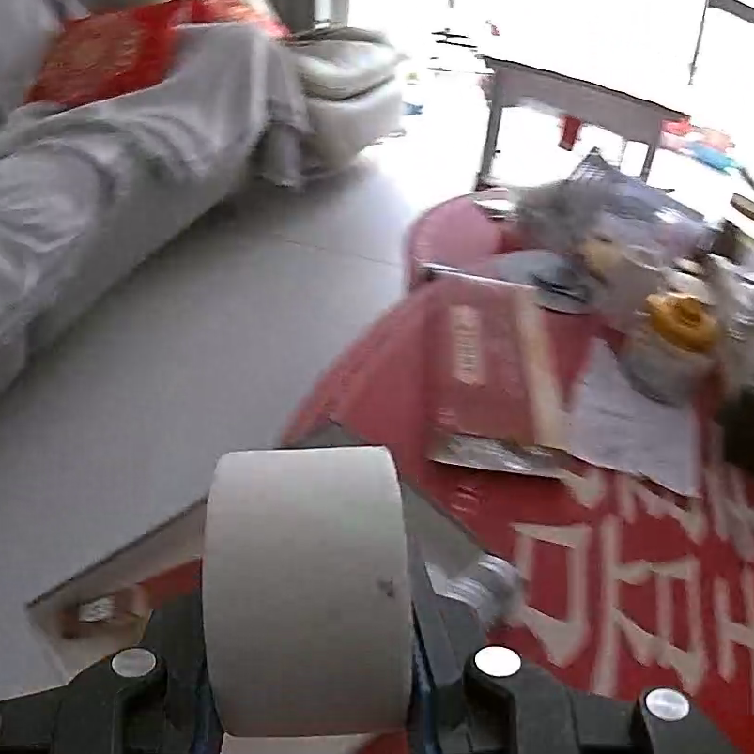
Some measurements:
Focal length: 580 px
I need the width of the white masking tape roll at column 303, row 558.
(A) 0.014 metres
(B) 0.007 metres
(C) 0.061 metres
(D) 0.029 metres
D
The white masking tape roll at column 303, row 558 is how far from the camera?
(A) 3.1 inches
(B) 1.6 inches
A
